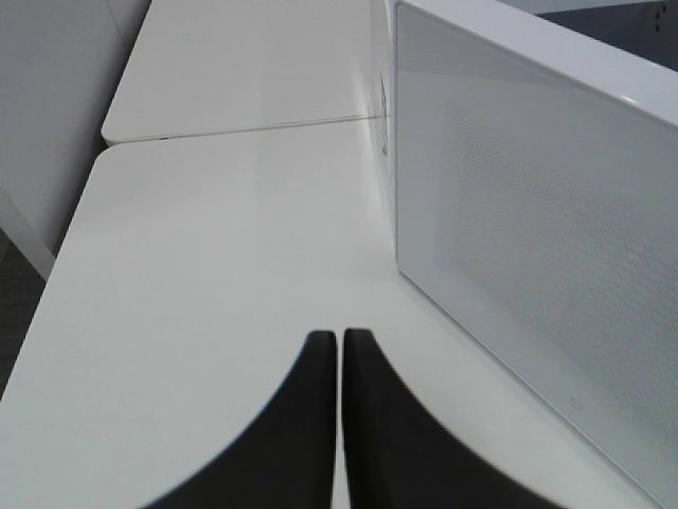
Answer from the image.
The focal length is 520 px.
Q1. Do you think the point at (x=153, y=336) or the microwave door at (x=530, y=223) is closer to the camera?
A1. The microwave door at (x=530, y=223).

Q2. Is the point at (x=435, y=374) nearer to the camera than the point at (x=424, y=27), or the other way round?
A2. The point at (x=424, y=27).

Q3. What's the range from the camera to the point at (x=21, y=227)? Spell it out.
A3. Twenty-one inches.

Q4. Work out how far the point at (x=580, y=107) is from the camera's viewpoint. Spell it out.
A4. Nine inches.

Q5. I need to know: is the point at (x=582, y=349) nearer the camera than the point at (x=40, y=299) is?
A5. Yes.

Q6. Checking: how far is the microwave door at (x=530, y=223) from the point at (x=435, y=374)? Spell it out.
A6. Seven inches.

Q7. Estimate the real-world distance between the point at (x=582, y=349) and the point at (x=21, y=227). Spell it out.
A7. Twenty inches.

